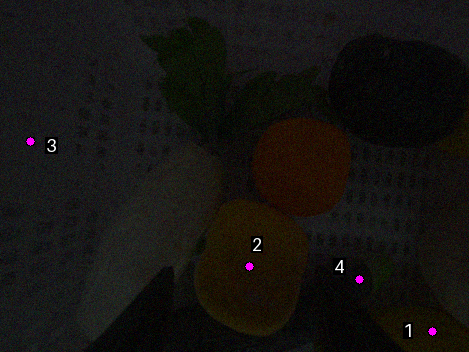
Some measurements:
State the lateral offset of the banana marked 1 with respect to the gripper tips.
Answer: For the banana marked 1: 11.2 centimetres right.
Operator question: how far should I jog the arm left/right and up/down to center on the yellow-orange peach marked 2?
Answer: Correction is 0.4 centimetres right and 0.1 centimetres up.
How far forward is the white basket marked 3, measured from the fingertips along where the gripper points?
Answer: The white basket marked 3 is 3.5 centimetres ahead.
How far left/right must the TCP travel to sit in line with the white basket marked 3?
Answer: I'd say 10.4 centimetres left.
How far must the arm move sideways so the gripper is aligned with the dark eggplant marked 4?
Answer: Roughly 7.7 centimetres right.
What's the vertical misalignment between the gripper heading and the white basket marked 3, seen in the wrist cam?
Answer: A correction of 4.9 centimetres up.
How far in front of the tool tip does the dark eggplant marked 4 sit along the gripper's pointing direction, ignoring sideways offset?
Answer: 2.6 centimetres in the pointing direction.
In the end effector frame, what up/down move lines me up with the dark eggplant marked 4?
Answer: 3.9 centimetres down.
